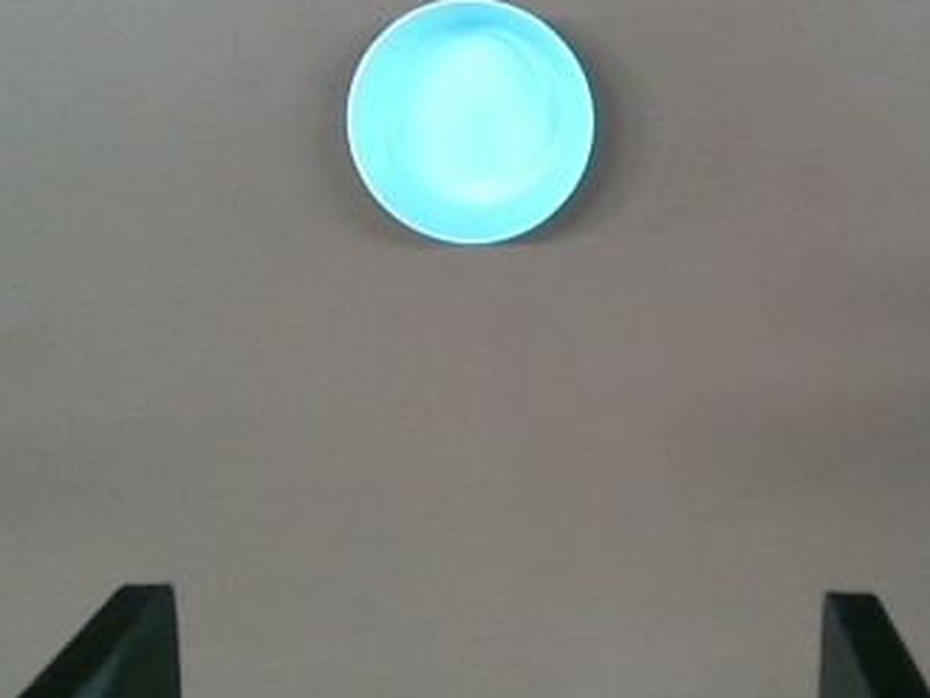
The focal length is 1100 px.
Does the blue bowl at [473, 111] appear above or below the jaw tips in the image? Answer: Above.
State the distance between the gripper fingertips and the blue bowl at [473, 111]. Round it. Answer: Approximately 17 in.
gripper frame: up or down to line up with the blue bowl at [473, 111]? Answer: Up.
